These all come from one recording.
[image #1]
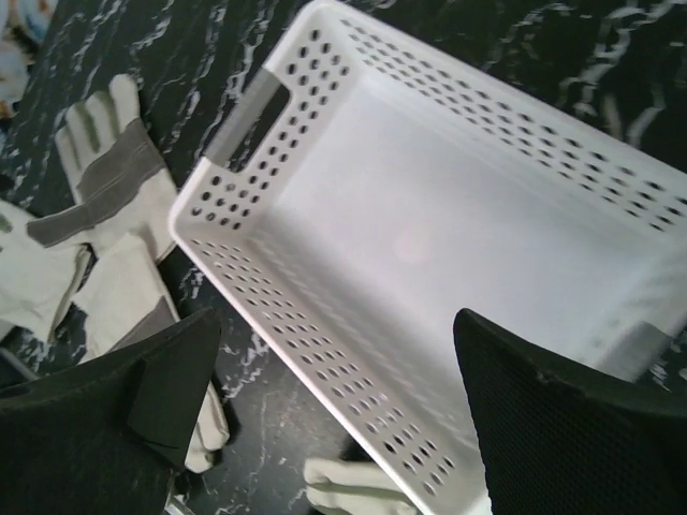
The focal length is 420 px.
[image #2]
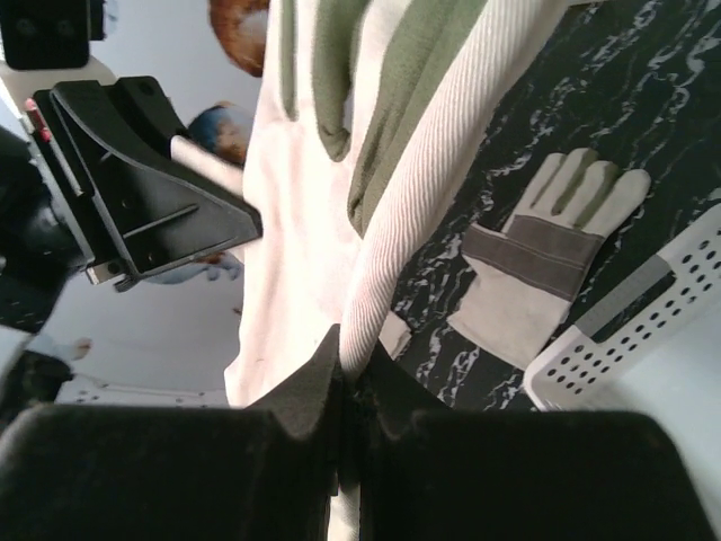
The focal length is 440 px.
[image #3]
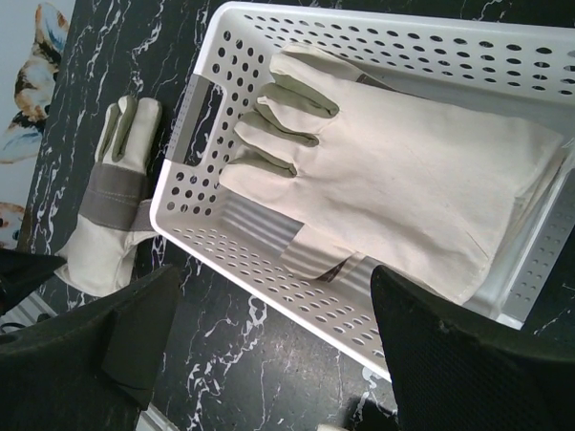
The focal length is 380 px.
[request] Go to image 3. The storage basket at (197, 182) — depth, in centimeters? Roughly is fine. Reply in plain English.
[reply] The range from the camera to the storage basket at (197, 182) is 37 centimeters.
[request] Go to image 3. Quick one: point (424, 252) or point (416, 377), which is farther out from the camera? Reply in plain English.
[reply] Measured from the camera, the farther of point (416, 377) and point (424, 252) is point (424, 252).
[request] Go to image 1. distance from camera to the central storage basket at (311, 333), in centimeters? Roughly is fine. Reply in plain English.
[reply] From the lens, the central storage basket at (311, 333) is about 32 centimeters away.
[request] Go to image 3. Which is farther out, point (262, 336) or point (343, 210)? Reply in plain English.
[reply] Of point (262, 336) and point (343, 210), the one sitting further away is point (262, 336).
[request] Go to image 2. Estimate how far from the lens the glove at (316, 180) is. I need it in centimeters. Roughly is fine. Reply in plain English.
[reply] Seen from the camera, the glove at (316, 180) lies at a depth of 13 centimeters.
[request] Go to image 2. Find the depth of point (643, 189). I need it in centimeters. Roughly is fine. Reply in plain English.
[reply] Relative to the camera, point (643, 189) sits at a depth of 44 centimeters.
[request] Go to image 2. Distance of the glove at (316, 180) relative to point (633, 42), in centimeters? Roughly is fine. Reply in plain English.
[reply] Point (633, 42) and the glove at (316, 180) are 61 centimeters apart.
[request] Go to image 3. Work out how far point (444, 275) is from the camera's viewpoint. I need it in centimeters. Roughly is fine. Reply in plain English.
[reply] The estimated depth of point (444, 275) from the camera is 25 centimeters.
